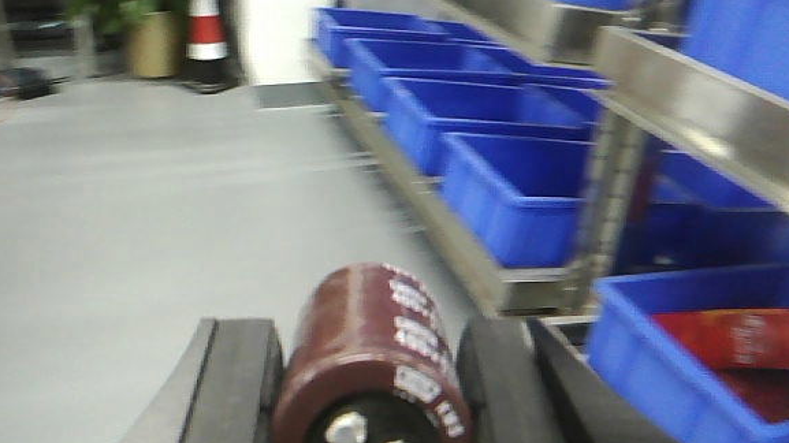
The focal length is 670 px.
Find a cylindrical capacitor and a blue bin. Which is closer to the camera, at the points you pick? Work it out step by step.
Cylindrical capacitor: pixel (368, 405), depth ≈ 10.7 cm
Blue bin: pixel (696, 405), depth ≈ 91.8 cm
Comparison: 10.7 < 91.8
Closer: cylindrical capacitor
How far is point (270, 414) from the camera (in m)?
0.10
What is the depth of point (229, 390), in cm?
10.3
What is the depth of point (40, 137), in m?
2.82
